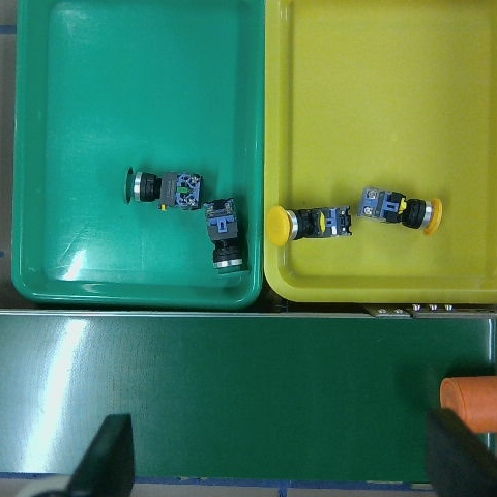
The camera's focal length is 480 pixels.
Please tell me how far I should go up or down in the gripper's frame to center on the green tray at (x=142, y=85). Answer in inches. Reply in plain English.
For the arm to point straight at the green tray at (x=142, y=85), its up/down shift in the tool frame is 7.4 inches up.
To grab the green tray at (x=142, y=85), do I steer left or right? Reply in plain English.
To grasp the green tray at (x=142, y=85), the jaws have to slide left.
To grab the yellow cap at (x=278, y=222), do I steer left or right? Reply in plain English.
To grasp the yellow cap at (x=278, y=222), the jaws have to slide right.
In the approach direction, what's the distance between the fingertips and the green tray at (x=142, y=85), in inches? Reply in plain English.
Measured along the approach axis, the fingertips are short of the green tray at (x=142, y=85) by 14.2 inches.
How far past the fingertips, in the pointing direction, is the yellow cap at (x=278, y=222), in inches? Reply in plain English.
Moving straight along its axis, the tool tip reaches the level of the yellow cap at (x=278, y=222) after 11.5 inches.
